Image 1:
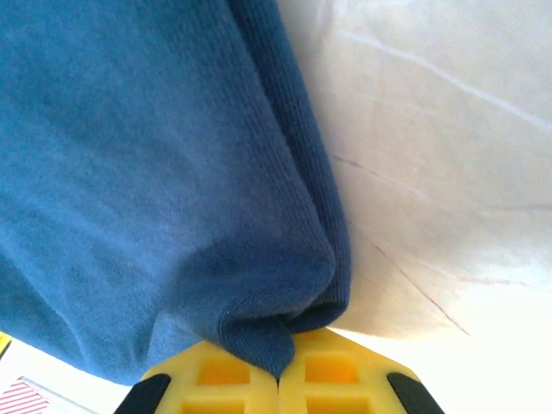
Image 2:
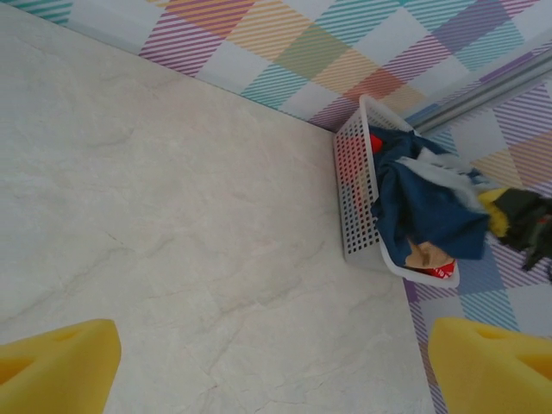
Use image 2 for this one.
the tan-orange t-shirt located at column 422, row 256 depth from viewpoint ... 569 mm
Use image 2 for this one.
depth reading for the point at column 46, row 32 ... 381 mm
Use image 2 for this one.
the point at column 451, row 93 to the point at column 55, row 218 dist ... 736 mm
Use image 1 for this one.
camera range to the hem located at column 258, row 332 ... 69 mm
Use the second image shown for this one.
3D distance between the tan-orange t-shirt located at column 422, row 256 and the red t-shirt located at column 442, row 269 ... 67 mm
